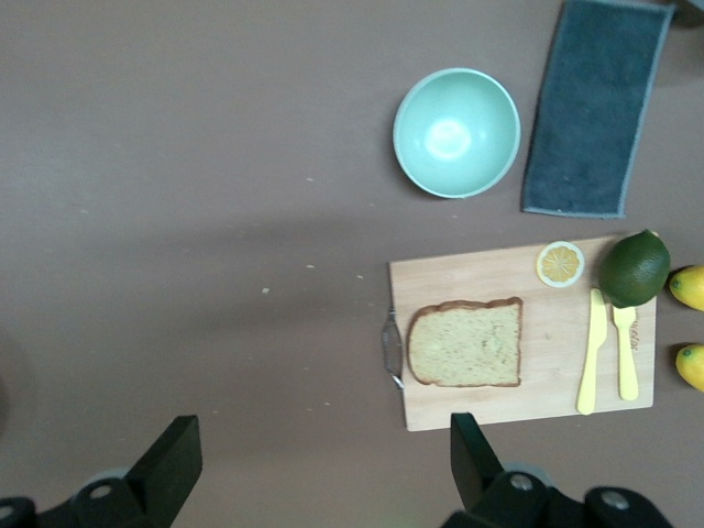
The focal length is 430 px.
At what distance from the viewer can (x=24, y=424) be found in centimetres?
59.4

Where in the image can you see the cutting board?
[468,405]

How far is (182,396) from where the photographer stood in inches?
22.86

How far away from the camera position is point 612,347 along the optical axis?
544 mm

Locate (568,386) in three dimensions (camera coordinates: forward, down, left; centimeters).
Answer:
(55.7, 15.9, -28.1)

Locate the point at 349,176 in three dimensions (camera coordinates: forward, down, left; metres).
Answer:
(0.514, -0.108, 0.006)

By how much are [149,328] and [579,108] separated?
597 millimetres

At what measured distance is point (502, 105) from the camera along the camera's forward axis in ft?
1.499

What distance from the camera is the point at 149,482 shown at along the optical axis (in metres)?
0.113

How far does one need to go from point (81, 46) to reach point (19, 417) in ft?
1.647

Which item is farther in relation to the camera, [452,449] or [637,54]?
[637,54]

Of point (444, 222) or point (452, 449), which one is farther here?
point (444, 222)

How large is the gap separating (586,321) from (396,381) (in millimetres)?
255

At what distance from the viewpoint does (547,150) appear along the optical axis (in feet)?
1.632

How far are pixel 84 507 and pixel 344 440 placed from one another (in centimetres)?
53.2

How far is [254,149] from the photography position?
508mm

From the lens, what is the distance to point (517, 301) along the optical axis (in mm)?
532

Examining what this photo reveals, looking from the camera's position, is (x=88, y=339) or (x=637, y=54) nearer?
(x=637, y=54)
